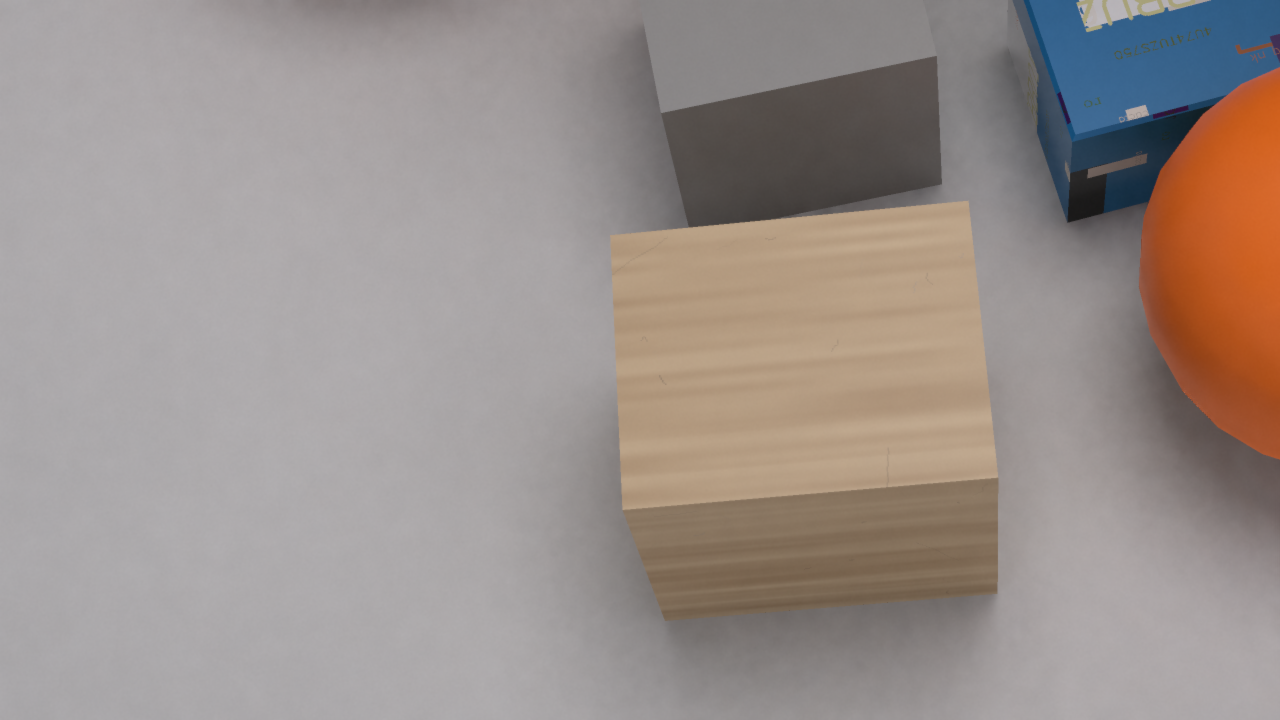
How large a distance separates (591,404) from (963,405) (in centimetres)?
9.2

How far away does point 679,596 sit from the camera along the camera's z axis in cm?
44.2

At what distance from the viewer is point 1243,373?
1.347 ft

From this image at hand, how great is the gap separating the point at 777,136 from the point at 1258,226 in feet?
0.295

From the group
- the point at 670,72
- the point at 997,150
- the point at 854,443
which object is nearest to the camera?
the point at 854,443

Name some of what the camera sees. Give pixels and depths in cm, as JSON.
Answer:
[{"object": "block", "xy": [806, 411], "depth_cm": 40.4}]

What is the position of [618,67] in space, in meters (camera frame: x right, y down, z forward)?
(-0.004, -0.057, 0.499)

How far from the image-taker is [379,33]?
509mm

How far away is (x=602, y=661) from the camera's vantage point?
17.81 inches

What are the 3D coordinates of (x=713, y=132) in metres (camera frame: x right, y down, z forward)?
(0.013, -0.040, 0.449)

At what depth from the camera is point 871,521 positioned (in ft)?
1.351

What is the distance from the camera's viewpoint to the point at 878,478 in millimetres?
399

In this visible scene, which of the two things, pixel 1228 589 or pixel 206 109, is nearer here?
pixel 1228 589

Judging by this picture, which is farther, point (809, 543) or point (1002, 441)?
point (1002, 441)

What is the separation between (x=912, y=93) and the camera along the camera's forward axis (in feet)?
1.469

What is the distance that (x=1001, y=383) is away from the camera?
0.464 metres

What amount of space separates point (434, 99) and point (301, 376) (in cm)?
6.2

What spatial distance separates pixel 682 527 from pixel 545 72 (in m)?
0.125
